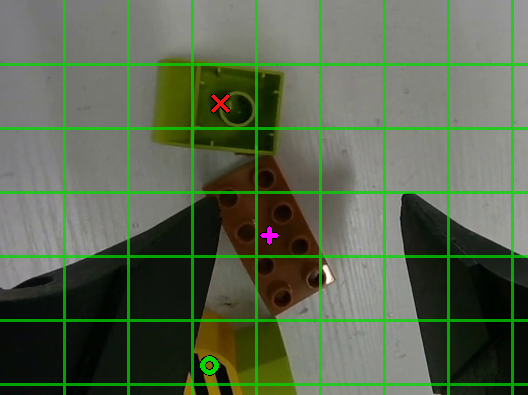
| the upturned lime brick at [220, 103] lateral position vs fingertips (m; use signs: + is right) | -0.03 |
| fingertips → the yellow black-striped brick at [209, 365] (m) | 0.07 |
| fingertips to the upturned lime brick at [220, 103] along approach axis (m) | 0.03 |
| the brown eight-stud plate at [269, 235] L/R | left |
